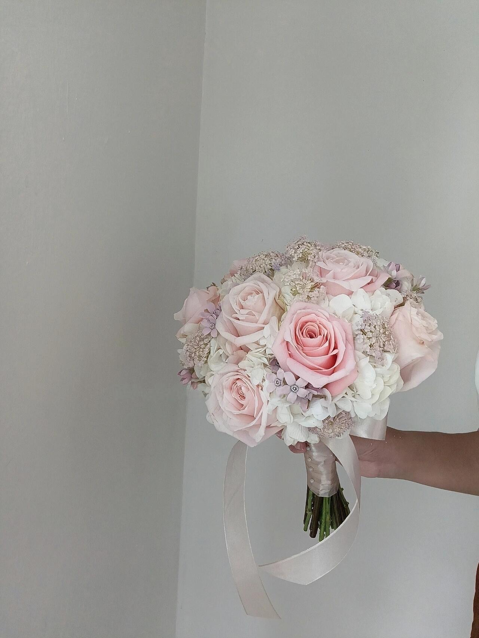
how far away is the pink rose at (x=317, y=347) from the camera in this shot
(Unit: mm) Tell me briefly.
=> Depth: 681 mm.
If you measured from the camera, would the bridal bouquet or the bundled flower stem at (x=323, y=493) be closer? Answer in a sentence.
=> The nearer one is the bridal bouquet.
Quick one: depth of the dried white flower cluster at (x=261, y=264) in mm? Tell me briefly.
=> Looks like 757 mm.
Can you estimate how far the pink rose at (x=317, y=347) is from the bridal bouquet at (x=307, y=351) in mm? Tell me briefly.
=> approx 9 mm
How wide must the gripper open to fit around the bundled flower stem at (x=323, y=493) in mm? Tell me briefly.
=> Around 36 mm, I'd say.
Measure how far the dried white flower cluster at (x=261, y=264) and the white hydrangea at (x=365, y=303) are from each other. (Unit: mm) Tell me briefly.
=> 110 mm or so.
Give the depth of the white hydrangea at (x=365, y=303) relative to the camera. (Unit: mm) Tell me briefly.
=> Roughly 702 mm from the viewpoint.
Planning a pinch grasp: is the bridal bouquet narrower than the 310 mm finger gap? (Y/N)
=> Y.
